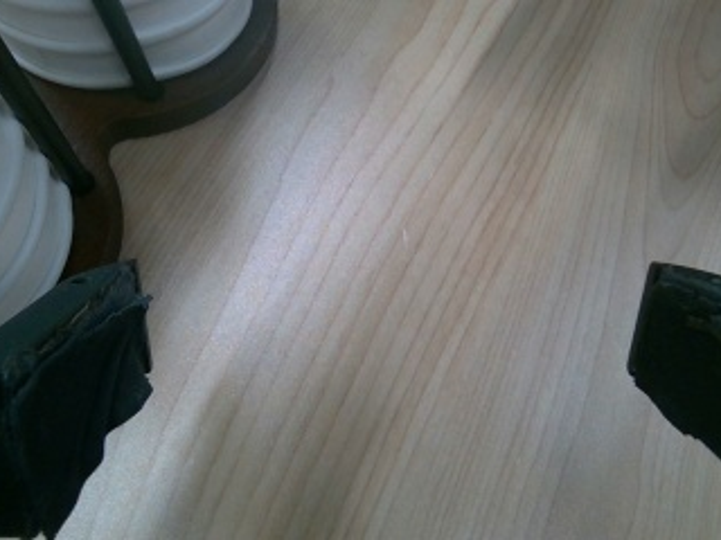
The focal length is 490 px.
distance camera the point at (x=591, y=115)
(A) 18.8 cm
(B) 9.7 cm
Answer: A
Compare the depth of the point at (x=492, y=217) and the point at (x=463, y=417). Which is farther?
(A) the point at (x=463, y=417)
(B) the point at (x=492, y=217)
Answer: B
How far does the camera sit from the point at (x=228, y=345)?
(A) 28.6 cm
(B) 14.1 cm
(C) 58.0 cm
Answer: B
